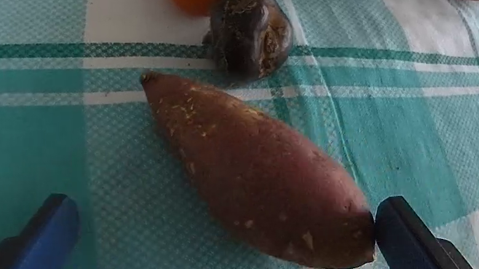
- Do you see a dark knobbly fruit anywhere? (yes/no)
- yes
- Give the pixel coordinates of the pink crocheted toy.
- I'd need a view that shows the pink crocheted toy, and this one doesn't.
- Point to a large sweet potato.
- (254, 176)
